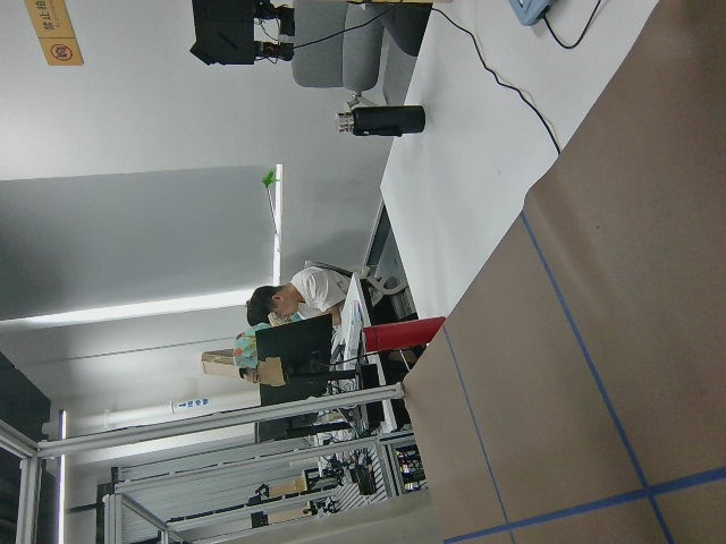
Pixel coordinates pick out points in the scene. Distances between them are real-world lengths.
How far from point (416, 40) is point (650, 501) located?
3.877 ft

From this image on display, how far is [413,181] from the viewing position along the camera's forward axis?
1.476m

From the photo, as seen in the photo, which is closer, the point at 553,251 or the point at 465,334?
the point at 553,251

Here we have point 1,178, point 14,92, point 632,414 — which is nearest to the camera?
point 632,414

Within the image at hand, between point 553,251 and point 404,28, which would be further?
point 404,28

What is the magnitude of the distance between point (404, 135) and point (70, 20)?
1735mm

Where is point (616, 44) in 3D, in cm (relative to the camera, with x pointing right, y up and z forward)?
(33.8, 30.3, 70.1)

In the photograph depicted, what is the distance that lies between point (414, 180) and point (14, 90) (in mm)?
2139

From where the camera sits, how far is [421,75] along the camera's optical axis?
1345 millimetres

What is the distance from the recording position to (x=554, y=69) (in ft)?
2.732

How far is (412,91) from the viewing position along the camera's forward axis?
1.416 m

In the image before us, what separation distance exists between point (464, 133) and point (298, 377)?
136.7cm

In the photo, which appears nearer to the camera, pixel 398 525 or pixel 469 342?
pixel 469 342

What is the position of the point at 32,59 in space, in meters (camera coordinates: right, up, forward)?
(-1.507, 0.959, 2.369)

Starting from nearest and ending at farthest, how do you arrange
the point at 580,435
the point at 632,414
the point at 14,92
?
the point at 632,414
the point at 580,435
the point at 14,92

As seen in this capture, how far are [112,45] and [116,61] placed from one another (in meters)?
0.082

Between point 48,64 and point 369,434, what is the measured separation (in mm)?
2207

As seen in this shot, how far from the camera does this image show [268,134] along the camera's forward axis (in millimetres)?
3075

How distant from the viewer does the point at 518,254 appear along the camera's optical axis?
2.619 ft

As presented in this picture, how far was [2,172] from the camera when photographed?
111.53 inches

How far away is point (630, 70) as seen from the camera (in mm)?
548

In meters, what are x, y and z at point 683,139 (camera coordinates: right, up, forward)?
(0.303, 0.124, 0.497)

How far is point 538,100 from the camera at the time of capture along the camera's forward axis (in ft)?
2.891
